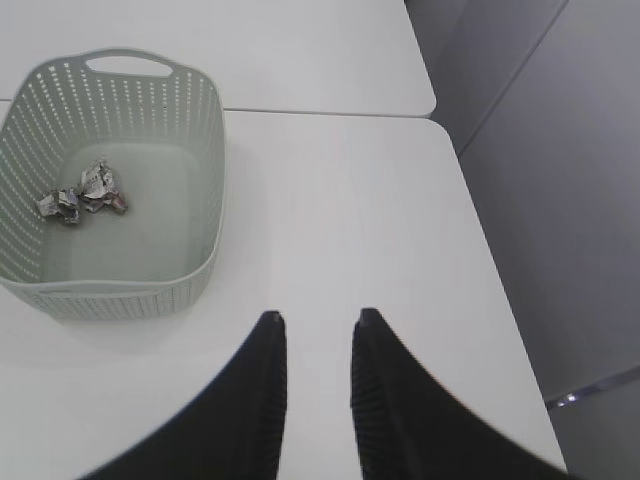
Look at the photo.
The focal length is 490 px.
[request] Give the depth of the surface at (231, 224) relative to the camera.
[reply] Approximately 18.0 inches.
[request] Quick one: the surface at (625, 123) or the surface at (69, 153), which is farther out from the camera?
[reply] The surface at (625, 123), it's more distant.
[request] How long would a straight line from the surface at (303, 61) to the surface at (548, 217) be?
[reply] Around 14.5 inches.
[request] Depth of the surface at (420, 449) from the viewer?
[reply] Roughly 2.6 inches.
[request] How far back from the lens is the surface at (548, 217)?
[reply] 25.0 inches, roughly.
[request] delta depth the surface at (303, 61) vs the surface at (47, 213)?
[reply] 7.8 inches.
